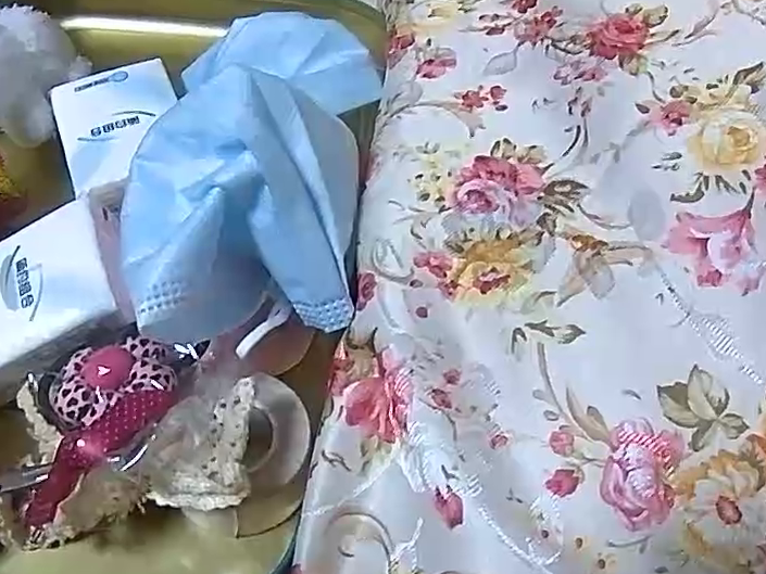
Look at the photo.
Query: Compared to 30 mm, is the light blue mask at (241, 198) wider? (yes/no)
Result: Yes.
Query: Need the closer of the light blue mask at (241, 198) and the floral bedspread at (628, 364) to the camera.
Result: floral bedspread
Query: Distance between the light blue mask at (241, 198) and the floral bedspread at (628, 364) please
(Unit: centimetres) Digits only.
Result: 11.4
